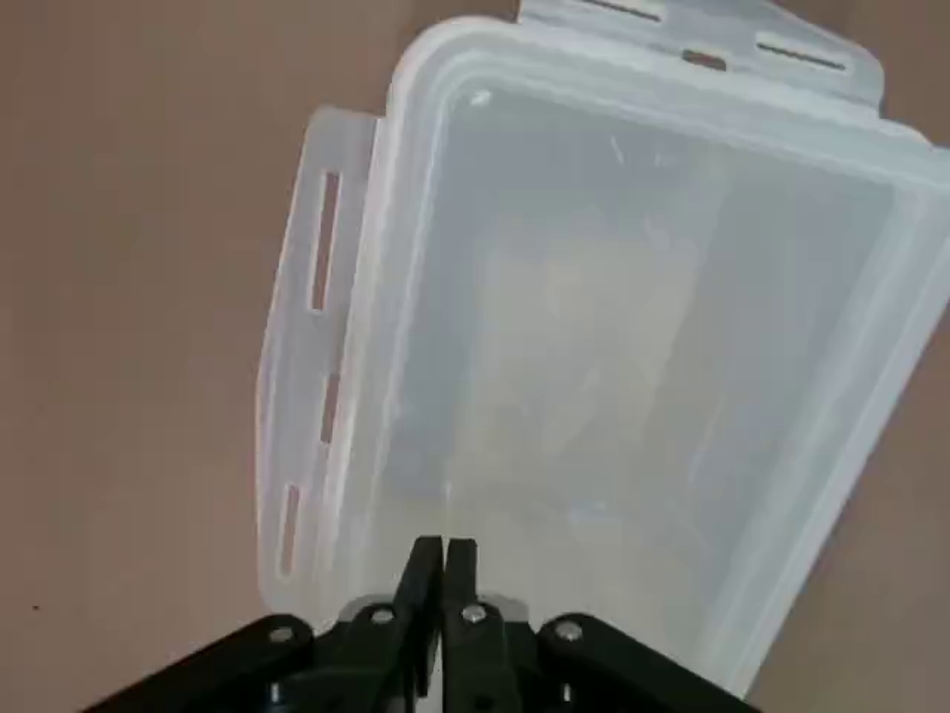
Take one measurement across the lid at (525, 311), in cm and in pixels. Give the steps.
True size: about 28.4 cm
Edge pixels: (281, 272), (907, 373)
Apparent size = sqrt((907 - 281)^2 + (373 - 272)^2) = 634 px
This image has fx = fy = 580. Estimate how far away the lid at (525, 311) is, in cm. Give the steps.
Distance = focal length * true size / apparent size = 580 * 28.4 / 634 = 26.0 cm
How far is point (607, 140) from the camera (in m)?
0.228
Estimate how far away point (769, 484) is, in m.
0.287
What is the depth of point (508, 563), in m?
0.295
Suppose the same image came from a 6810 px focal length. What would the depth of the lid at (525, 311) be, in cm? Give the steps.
Distance = focal length * true size / apparent size = 6810 * 28.4 / 634 = 305.1 cm
